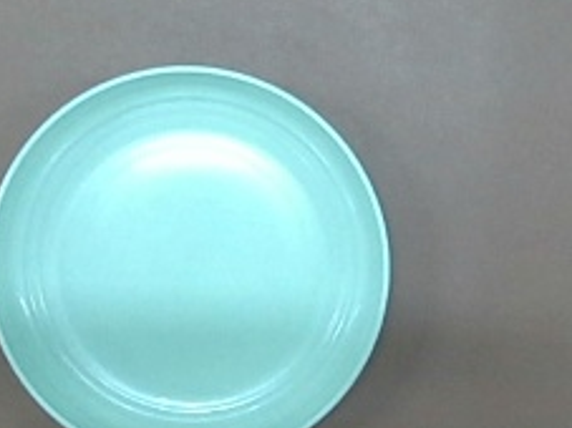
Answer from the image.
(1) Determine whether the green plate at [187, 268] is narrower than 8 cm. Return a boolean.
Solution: False
